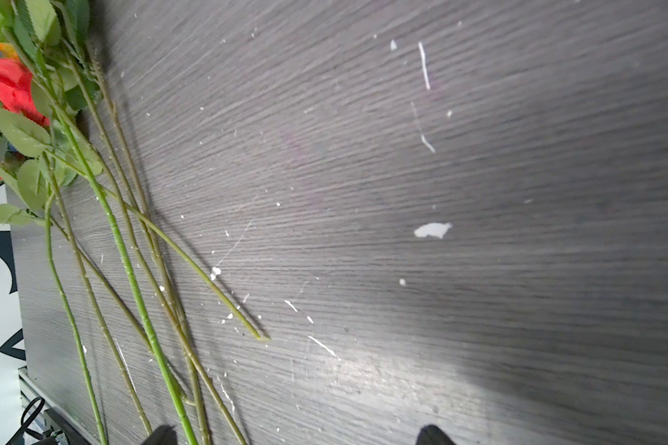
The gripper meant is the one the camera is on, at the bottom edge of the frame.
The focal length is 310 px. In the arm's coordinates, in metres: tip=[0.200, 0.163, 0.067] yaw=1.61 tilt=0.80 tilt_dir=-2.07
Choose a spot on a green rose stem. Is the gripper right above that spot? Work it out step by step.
Green rose stem: at (80, 348)
Going straight down, the gripper lands at: (383, 375)
Error right in the picture ≈ -0.350 m
Error up in the picture ≈ -0.062 m (measured in the arm's xy plane; from this camera angle, the point appears above the landing spot)
Picture right, in the arm's axes = (cos(yaw), sin(yaw)) = (cos(1.61), sin(1.61)) = (-0.039, 0.999)
Picture up, in the arm's axes = (-sin(yaw), cos(yaw)) = (-0.999, -0.039)
Move = error right × picture right + error up × picture up = -0.350 × (-0.039, 0.999) + (-0.062) × (-0.999, -0.039) = (0.076, -0.347) m
Target = tip + move = (0.200, 0.163) + (0.076, -0.347) = (0.276, -0.184) m
Distance to move = √(0.076² + (-0.347)²) = 0.355 m
Lined up (within 0.02 m)? 0.355 ≥ 0.02, so no
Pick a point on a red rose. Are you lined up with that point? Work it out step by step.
Red rose: at (8, 84)
Going straight down, the gripper lands at: (383, 375)
Error right in the picture ≈ -0.353 m
Error up in the picture ≈ 0.191 m
Picture right, in the arm's axes = (cos(yaw), sin(yaw)) = (cos(1.61), sin(1.61)) = (-0.039, 0.999)
Picture up, in the arm's axes = (-sin(yaw), cos(yaw)) = (-0.999, -0.039)
Move = error right × picture right + error up × picture up = -0.353 × (-0.039, 0.999) + 0.191 × (-0.999, -0.039) = (-0.177, -0.360) m
Target = tip + move = (0.200, 0.163) + (-0.177, -0.360) = (0.023, -0.197) m
Distance to move = √((-0.177)² + (-0.360)²) = 0.401 m
Lined up (within 0.02 m)? 0.401 ≥ 0.02, so no
